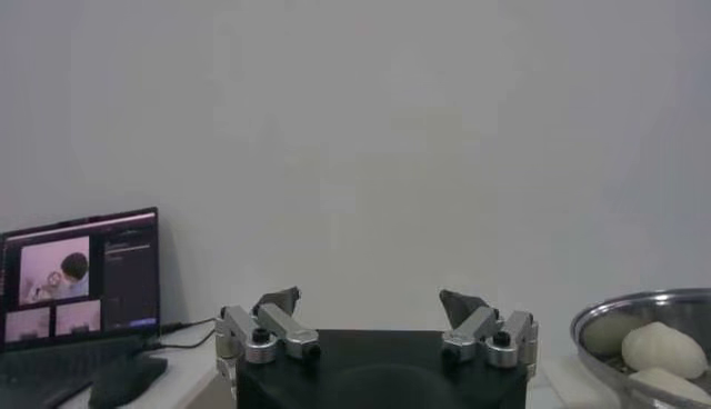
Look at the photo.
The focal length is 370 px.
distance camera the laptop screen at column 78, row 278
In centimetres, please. Depth: 71.7 centimetres.
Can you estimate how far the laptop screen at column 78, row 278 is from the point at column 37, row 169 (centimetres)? 27.0 centimetres
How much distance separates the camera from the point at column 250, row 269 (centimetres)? I'd estimate 73.8 centimetres.
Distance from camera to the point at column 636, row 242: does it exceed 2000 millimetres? no
